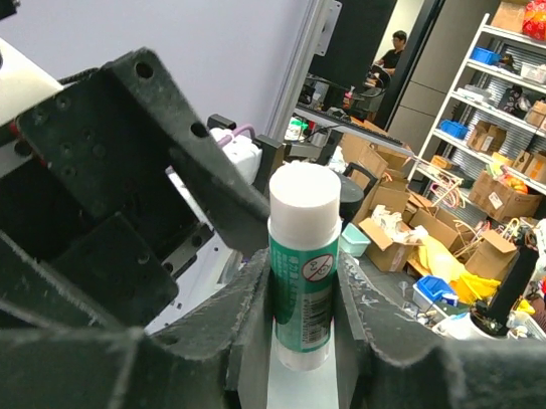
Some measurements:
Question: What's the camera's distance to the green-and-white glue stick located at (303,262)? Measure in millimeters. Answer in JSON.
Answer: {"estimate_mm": 114}

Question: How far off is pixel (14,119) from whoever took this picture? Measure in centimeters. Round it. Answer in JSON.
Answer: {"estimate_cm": 17}

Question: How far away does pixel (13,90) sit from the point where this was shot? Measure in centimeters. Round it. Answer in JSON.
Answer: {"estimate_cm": 17}

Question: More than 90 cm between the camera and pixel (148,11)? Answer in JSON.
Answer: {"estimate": false}

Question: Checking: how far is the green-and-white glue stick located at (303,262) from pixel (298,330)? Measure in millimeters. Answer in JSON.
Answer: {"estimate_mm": 31}

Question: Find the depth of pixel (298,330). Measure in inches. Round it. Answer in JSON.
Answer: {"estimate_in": 5}

